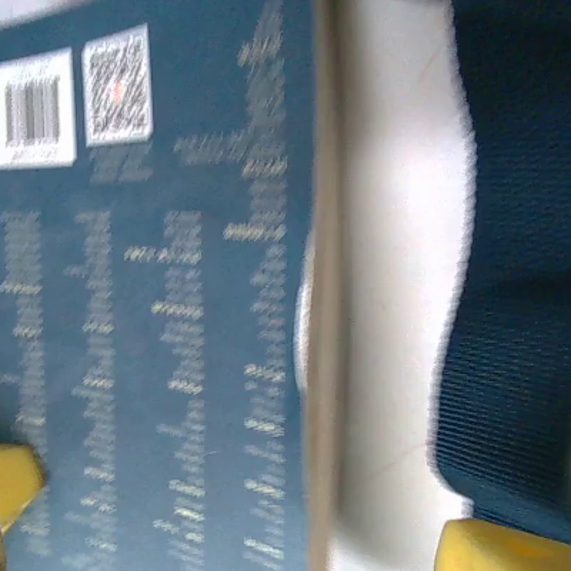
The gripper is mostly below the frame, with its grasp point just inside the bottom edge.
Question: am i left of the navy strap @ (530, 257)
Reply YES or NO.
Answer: YES

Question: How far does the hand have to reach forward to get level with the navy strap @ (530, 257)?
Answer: Close to 2.5 centimeters.

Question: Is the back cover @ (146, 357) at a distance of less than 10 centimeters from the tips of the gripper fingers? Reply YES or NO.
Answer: YES

